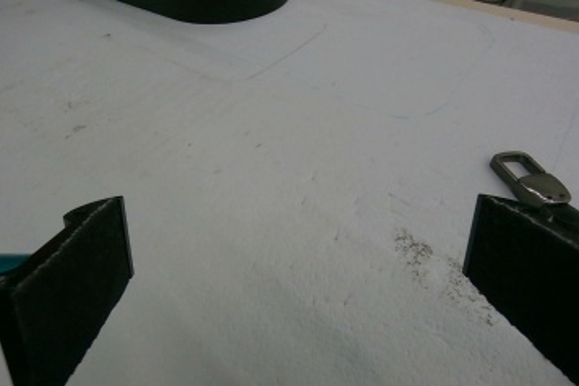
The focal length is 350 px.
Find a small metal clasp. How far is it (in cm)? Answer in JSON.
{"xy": [537, 188], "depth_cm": 17.9}
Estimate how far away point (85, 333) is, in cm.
7.0
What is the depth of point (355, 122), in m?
0.232
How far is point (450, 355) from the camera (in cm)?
13.6
